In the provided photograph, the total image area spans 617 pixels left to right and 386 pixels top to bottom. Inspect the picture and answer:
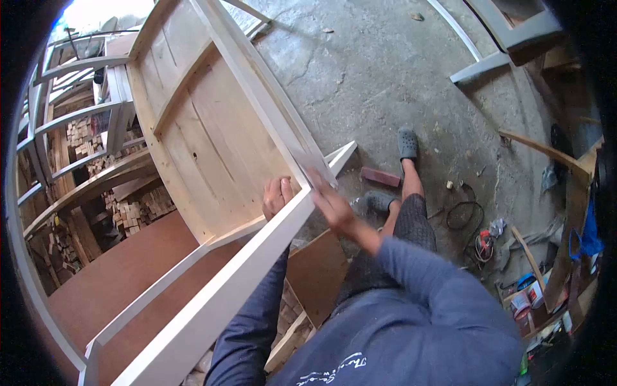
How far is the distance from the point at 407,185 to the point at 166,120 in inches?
43.12

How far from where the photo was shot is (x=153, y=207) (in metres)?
1.65

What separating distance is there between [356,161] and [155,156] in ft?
3.68

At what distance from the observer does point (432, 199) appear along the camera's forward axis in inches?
44.65

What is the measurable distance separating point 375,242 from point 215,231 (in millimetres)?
595

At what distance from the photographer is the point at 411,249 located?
0.35 meters

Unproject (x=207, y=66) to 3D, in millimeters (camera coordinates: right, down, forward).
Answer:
(-323, -407, 472)

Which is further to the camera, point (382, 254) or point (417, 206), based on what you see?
point (417, 206)

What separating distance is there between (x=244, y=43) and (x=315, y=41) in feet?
2.76

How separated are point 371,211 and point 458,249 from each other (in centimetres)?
82.0

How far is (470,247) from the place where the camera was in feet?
3.69

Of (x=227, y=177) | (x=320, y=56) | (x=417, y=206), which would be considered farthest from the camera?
(x=320, y=56)

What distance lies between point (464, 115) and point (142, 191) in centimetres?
286.5

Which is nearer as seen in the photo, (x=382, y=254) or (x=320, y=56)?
(x=382, y=254)

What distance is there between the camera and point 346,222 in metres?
0.39

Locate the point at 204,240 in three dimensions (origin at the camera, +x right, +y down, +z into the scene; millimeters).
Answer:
(-418, 185, 699)

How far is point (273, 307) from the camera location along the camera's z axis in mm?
344

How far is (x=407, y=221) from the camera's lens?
1.998ft

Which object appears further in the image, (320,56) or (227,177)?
(320,56)

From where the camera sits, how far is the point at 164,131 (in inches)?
24.75

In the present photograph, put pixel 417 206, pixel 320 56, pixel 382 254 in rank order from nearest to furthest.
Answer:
pixel 382 254
pixel 417 206
pixel 320 56

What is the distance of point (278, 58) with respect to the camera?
1.12 metres

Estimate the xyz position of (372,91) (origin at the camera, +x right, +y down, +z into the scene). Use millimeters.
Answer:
(384, -613, 1019)
